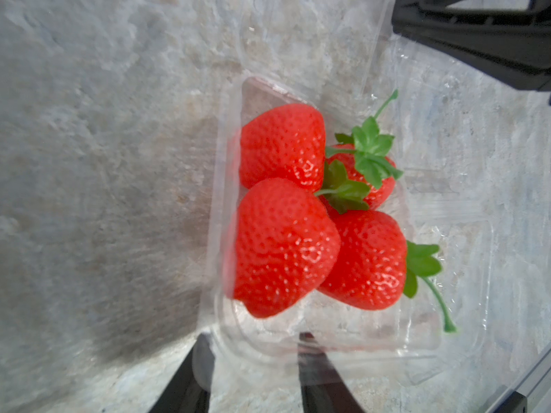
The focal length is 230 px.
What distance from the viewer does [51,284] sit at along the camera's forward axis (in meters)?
0.084

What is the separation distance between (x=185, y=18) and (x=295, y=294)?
123mm

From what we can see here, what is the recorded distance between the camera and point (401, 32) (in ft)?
0.521

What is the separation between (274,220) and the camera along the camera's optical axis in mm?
82

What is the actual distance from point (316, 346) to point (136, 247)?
0.123m

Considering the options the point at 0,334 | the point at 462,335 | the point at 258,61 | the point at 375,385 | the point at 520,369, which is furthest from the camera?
the point at 520,369

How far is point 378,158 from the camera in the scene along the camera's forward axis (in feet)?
0.367

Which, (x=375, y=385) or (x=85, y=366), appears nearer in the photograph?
(x=85, y=366)

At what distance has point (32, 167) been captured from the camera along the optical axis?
80 millimetres

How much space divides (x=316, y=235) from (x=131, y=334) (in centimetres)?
9.3

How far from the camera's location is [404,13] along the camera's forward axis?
15.1 cm

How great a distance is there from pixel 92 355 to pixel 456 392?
1.054 ft

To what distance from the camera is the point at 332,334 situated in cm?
15.8

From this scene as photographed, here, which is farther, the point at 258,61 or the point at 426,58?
the point at 426,58

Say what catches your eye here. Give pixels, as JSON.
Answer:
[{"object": "clear ribbed punnet", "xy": [361, 335]}]

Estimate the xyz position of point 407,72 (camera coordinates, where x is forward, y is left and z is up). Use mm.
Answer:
(180, -96, 93)

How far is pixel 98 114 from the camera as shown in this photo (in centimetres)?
8.9

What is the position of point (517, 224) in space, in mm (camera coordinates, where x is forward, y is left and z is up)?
(288, -275, -20)
